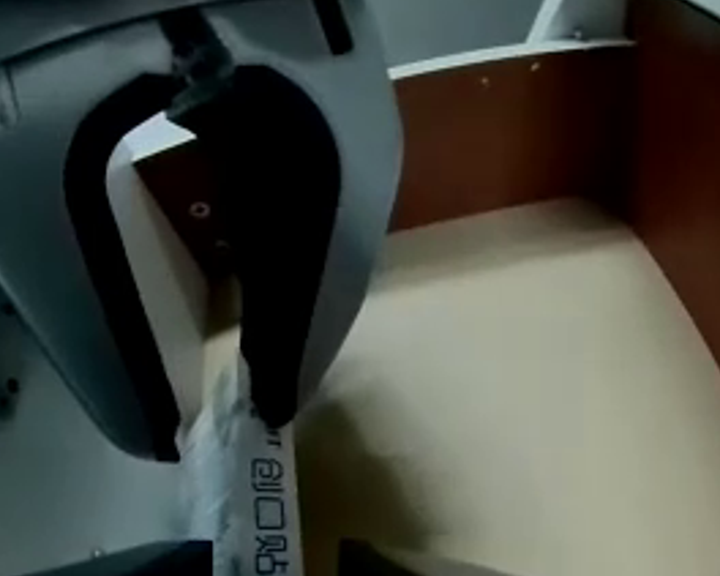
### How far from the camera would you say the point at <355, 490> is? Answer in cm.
17.7 cm

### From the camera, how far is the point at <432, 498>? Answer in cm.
17.0 cm

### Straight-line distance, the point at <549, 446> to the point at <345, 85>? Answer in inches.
6.6 in

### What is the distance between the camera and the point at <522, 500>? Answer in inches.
6.5 in

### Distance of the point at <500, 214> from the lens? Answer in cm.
26.9 cm

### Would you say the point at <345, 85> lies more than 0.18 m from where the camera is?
no

